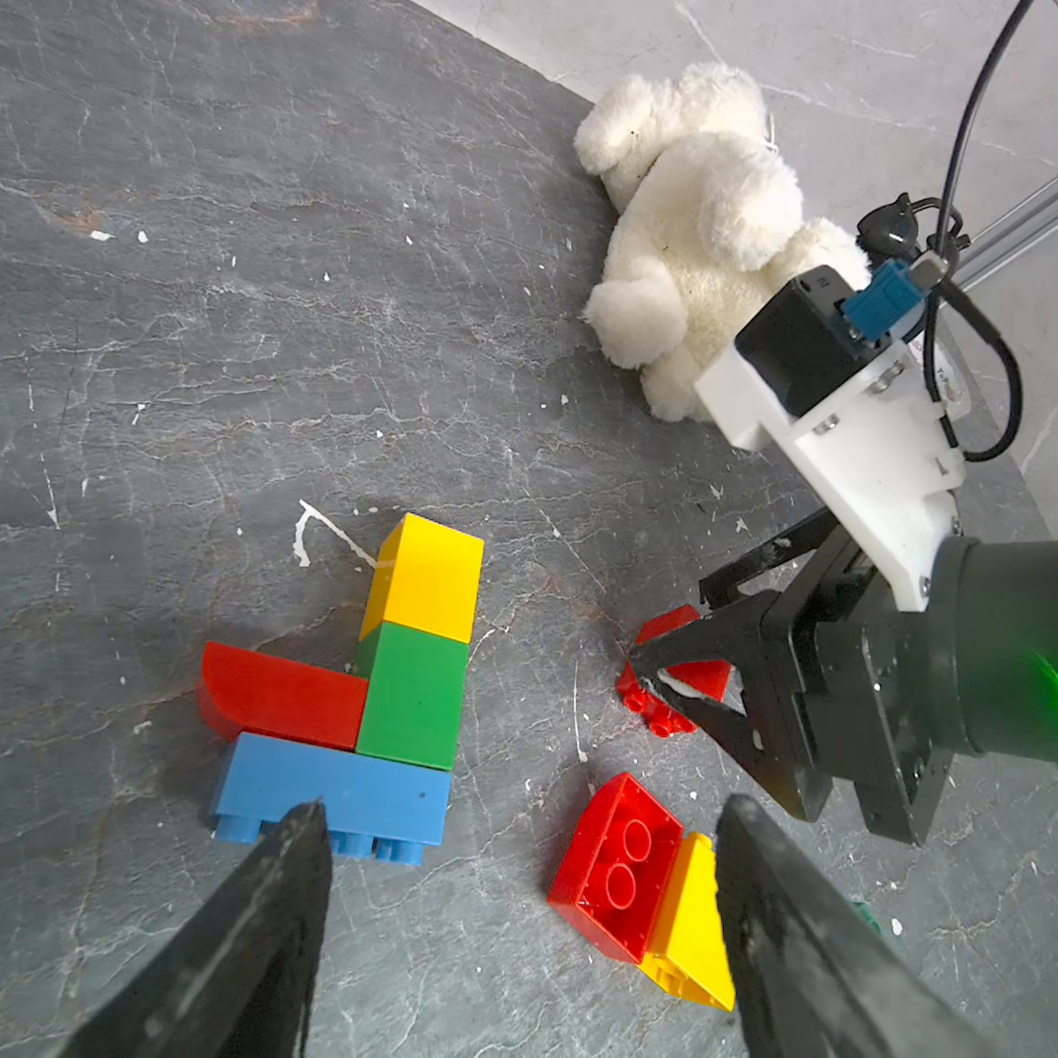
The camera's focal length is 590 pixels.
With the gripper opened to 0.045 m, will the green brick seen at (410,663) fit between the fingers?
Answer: Yes
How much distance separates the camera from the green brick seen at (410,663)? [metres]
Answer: 0.193 m
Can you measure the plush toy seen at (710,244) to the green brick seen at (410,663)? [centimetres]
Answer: 22.9 cm
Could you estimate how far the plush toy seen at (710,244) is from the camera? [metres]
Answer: 0.287 m
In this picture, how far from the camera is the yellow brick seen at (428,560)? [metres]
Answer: 0.210 m
